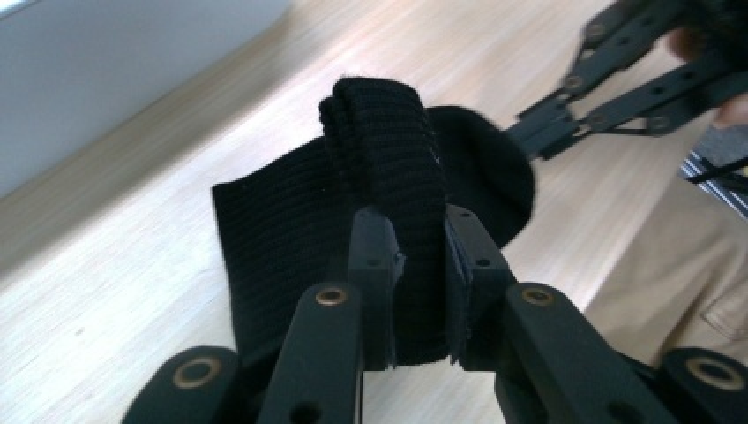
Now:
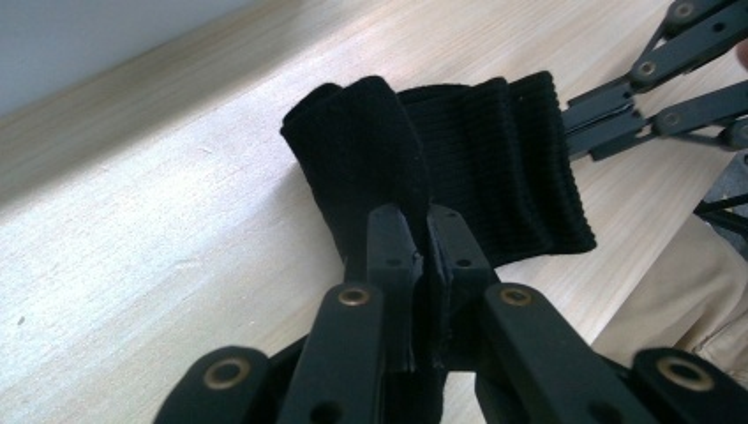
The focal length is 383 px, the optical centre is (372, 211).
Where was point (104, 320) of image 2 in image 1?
[145, 326]
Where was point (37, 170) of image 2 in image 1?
[80, 208]
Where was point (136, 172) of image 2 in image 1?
[158, 200]
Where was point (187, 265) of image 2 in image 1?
[208, 274]
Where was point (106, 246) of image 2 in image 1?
[140, 264]
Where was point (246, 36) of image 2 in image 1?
[238, 75]
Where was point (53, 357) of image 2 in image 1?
[107, 359]
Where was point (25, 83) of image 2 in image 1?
[66, 139]
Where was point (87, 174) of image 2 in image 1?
[119, 206]
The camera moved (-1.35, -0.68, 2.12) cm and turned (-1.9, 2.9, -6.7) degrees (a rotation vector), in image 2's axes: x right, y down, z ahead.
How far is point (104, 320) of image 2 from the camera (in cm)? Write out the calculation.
In image 1: (145, 326)
Lens distortion: small
Without the rotation = (145, 326) rotated by (1.9, -2.9, 6.7) degrees = (108, 287)
Shift in y = 287 - 320 = -33 px
Pixels from centre = 287 - 211 = 76 px
Depth = (focal length * move down - pixels from centre * move ahead) / shift = (383 * (-0.68) - 76 * 2.12) / (-33) = (-260.44 - 161.12) / (-33) = -421.56 / (-33) = 12.8 cm
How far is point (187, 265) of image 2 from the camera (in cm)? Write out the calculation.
In image 1: (208, 274)
Lens distortion: small
Without the rotation = (208, 274) rotated by (1.9, -2.9, 6.7) degrees = (180, 241)
Shift in y = 241 - 265 = -24 px
Pixels from centre = 241 - 211 = 30 px
Depth = (focal length * move down - pixels from centre * move ahead) / shift = (383 * (-0.68) - 30 * 2.12) / (-24) = (-260.44 - 63.6) / (-24) = -324.04 / (-24) = 13.5 cm
